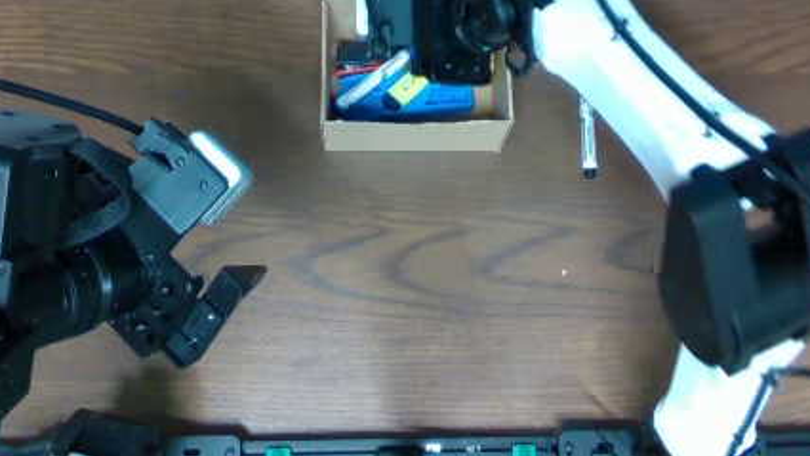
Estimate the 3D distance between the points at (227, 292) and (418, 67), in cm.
33.4
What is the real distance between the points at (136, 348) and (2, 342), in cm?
13.9
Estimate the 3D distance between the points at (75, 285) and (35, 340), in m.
0.06
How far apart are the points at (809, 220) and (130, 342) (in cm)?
39.6
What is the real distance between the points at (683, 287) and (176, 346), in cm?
30.5
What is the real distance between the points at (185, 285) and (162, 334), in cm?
3.9
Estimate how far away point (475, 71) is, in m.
0.79
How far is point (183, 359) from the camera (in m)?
0.53
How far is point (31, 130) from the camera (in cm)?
42.1
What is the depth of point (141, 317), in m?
0.51
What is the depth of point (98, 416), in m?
0.71
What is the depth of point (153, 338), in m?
0.51
